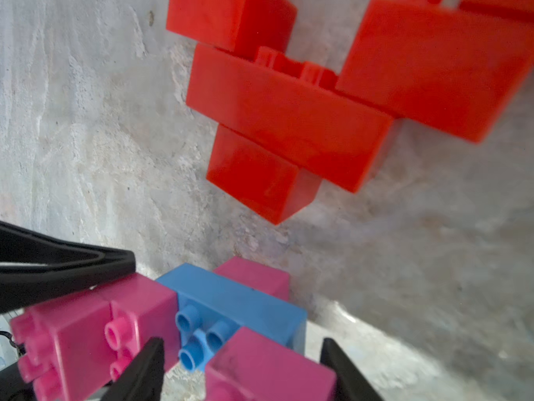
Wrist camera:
TCP lateral offset to the blue brick @ column 219, row 305 (cm; positive means right)	-1.1
closest to end effector among the square pink plastic brick @ column 143, row 303 and the red lego @ column 232, row 9	square pink plastic brick
depth to the blue brick @ column 219, row 305 (cm)	9.6
